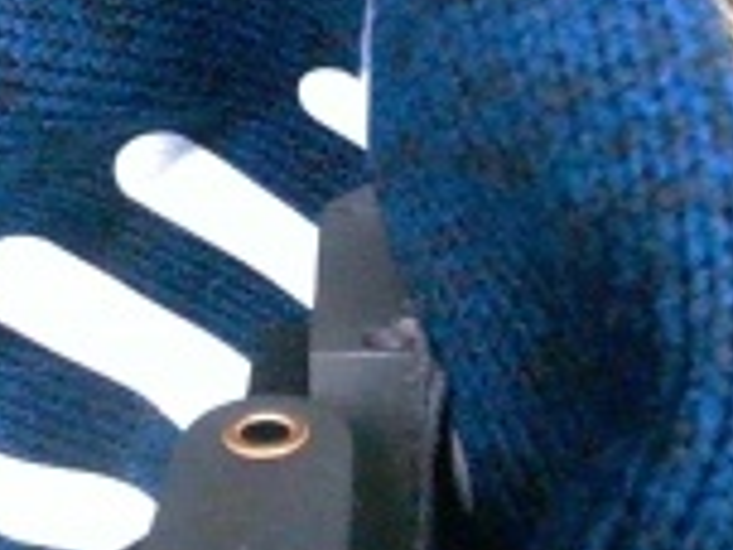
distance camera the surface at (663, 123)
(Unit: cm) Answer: 6.5 centimeters.
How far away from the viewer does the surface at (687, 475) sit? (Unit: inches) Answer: 2.6 inches.
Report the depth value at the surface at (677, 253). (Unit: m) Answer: 0.065 meters.
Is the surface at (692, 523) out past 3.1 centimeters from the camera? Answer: Yes.
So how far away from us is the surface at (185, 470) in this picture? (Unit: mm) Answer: 74 millimeters.
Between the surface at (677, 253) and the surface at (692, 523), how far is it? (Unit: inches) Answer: 0.6 inches.
